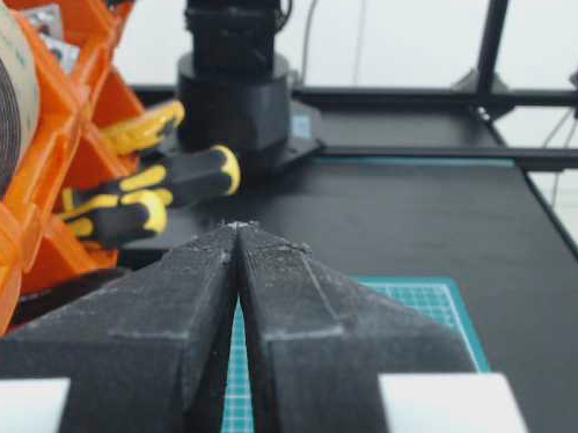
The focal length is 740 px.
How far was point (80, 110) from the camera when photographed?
0.319 m

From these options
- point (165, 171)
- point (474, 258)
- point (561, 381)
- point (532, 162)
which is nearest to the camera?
point (165, 171)

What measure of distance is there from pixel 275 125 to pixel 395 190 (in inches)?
5.80

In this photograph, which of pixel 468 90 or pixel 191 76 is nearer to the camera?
pixel 191 76

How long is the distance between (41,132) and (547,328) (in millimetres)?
456

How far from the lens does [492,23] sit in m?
0.940

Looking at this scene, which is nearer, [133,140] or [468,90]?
[133,140]

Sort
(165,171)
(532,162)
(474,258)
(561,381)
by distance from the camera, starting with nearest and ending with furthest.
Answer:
(165,171) < (561,381) < (474,258) < (532,162)

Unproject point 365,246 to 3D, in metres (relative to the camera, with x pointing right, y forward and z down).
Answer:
(0.071, 0.688, 0.027)

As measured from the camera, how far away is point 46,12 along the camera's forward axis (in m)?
0.361

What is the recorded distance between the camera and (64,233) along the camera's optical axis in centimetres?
35.8

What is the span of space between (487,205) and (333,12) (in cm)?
129.5

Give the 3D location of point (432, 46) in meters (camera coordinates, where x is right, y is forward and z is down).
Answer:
(0.387, 2.007, -0.458)

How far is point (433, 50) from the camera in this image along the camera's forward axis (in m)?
2.013

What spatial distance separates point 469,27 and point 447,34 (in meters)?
0.060

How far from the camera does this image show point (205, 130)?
78.9 centimetres

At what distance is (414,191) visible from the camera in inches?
30.66

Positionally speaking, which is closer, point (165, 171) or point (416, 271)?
point (165, 171)

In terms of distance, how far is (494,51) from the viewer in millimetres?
961

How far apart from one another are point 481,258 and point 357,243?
0.370 ft

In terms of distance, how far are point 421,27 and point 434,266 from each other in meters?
1.438

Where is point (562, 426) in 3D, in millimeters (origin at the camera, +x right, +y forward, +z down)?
(187, 515, 144)

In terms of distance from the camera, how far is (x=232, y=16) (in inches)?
28.77
